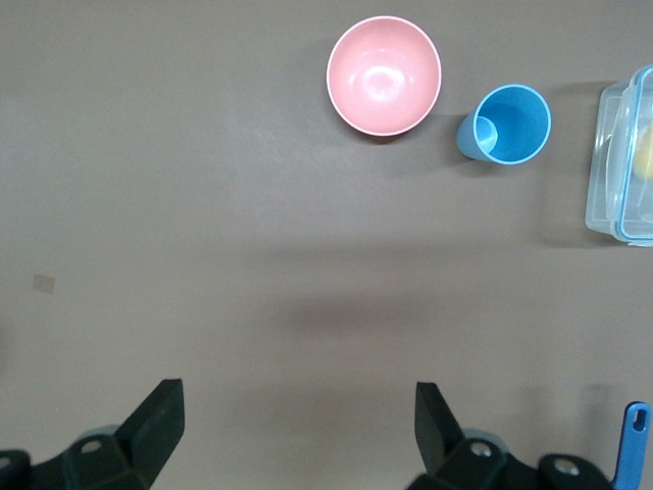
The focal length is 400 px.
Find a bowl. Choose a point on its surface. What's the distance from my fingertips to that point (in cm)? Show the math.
Where the fingertips would meet: at (303, 390), depth ≈ 16.4 cm
Bowl: at (384, 71), depth ≈ 50.0 cm
Ahead = object depth − fingertip depth = 50.0 − 16.4 = 33.6 cm
Right of the fingertips ≈ 8.1 cm
Down from the fingertips ≈ -28.2 cm
Distance = √(ahead² + right² + down²) = √(33.6² + 8.1² + (-28.2)²) = 44.6 cm
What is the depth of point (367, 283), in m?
0.555
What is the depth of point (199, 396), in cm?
58.3
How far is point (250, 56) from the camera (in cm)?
51.3
